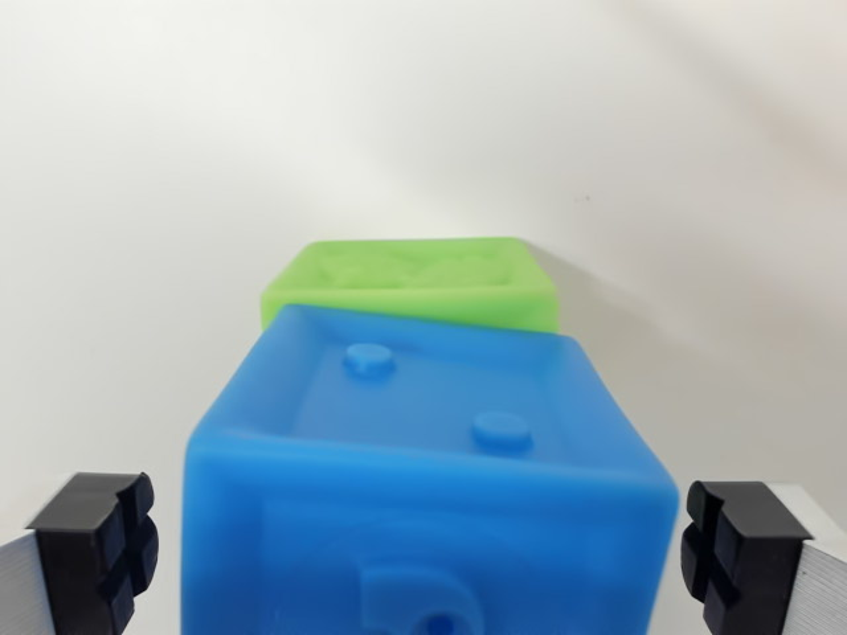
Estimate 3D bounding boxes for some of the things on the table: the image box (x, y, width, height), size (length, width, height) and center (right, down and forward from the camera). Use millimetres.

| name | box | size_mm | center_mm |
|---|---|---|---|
| green toy block | [262, 238, 296, 94] | [53, 9, 51] | [-2, -10, 144] |

